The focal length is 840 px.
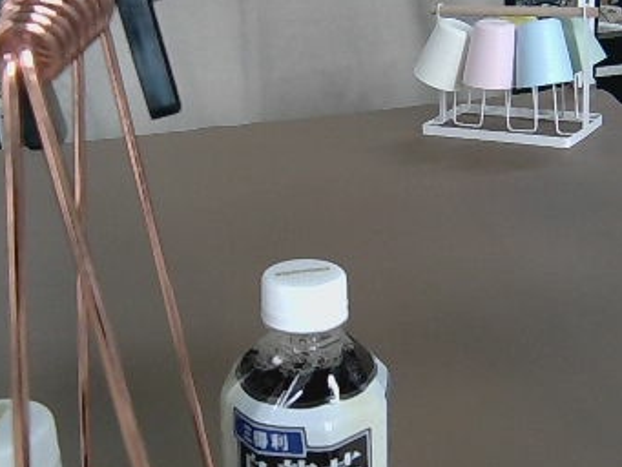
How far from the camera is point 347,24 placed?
193.4 centimetres

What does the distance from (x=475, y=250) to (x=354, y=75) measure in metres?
1.21

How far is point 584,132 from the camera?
113.9cm

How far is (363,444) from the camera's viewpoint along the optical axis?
29.7cm

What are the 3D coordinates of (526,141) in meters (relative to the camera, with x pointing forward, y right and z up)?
(1.143, 0.295, 0.126)

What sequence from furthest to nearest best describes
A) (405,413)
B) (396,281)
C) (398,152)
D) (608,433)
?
(398,152)
(396,281)
(405,413)
(608,433)

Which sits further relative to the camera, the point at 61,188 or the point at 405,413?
the point at 405,413

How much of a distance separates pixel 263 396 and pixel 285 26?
1718 mm

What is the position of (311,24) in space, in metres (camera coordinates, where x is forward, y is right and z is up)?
(1.931, 0.000, 0.480)

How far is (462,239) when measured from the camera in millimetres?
860

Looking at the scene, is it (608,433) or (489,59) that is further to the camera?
(489,59)

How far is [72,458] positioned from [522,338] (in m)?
0.35

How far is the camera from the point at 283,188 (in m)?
1.07

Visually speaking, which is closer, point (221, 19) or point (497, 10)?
point (497, 10)

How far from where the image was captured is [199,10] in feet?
6.25

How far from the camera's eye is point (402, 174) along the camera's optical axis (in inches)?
42.37

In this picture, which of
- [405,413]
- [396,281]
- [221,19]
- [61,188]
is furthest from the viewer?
[221,19]

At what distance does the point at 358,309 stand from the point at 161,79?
574mm

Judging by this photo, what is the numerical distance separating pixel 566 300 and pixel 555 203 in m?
0.24

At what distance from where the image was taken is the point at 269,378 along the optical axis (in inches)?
11.66

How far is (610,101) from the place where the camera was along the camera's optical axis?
4.321 feet

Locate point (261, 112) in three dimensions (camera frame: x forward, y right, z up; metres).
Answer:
(1.985, -0.115, 0.286)

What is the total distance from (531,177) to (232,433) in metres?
0.78
